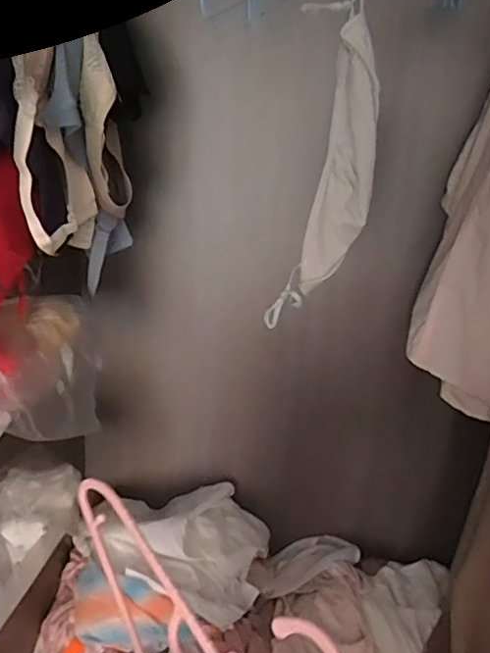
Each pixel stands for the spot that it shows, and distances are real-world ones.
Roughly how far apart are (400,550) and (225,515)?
0.356 m

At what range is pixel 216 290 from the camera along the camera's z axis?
1032 mm

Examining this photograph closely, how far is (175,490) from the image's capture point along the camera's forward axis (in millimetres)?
1127

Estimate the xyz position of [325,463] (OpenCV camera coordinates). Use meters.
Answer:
(0.158, 0.268, 1.112)

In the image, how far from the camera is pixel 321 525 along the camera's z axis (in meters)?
1.128

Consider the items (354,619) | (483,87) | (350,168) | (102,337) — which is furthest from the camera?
(102,337)

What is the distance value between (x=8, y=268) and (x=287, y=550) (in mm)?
812

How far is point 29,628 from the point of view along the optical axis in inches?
37.79

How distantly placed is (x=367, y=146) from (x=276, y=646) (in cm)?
74.9

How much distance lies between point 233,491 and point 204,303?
362mm

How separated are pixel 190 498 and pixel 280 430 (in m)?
0.214

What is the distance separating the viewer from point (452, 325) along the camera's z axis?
78.0cm

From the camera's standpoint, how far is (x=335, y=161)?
51.1cm

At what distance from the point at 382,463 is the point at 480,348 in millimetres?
402

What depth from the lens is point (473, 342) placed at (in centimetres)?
76.1

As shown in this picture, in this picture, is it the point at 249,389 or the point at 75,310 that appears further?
the point at 249,389

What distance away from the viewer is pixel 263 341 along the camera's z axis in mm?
1062

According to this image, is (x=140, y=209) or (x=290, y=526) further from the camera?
(x=290, y=526)

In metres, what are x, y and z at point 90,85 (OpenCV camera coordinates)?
(-0.178, -0.279, 0.647)

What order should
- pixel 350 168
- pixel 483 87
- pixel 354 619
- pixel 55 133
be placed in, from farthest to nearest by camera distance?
pixel 354 619
pixel 483 87
pixel 55 133
pixel 350 168

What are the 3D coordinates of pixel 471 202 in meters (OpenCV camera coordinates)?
(0.313, -0.172, 0.778)

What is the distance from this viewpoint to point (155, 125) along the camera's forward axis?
0.944 metres
